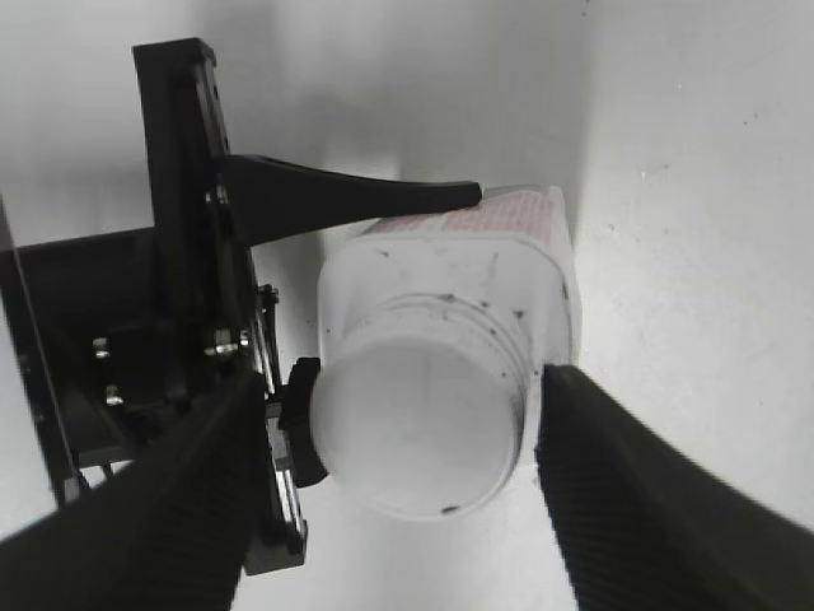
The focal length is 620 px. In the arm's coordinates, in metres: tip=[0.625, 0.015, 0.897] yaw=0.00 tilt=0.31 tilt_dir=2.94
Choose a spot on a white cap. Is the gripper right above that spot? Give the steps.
White cap: at (416, 404)
Spot straight below the gripper: (403, 413)
Error right in the picture ≈ 0.004 m
Error up in the picture ≈ 0.005 m
Picture right, in the arm's axes = (cos(yaw), sin(yaw)) = (cos(0.00), sin(0.00)) = (1.000, 0.000)
Picture up, in the arm's axes = (-sin(yaw), cos(yaw)) = (0.000, 1.000)
Move = error right × picture right + error up × picture up = 0.004 × (1.000, 0.000) + 0.005 × (0.000, 1.000) = (0.004, 0.005) m
Goal = tip + move = (0.625, 0.015) + (0.004, 0.005) = (0.629, 0.020) m
Length of the move = √(0.004² + 0.005²) = 0.006 m
Lined up (within 0.02 m)? 0.006 < 0.02, so yes
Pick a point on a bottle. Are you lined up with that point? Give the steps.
Bottle: at (448, 308)
Spot straight below the gripper: (403, 413)
Error right in the picture ≈ 0.006 m
Error up in the picture ≈ 0.018 m
Picture right, in the arm's axes = (cos(yaw), sin(yaw)) = (cos(0.00), sin(0.00)) = (1.000, 0.000)
Picture up, in the arm's axes = (-sin(yaw), cos(yaw)) = (0.000, 1.000)
Move = error right × picture right + error up × picture up = 0.006 × (1.000, 0.000) + 0.018 × (0.000, 1.000) = (0.006, 0.018) m
Goal = tip + move = (0.625, 0.015) + (0.006, 0.018) = (0.631, 0.033) m
Length of the move = √(0.006² + 0.018²) = 0.019 m
Lined up (within 0.02 m)? 0.019 < 0.02, so yes
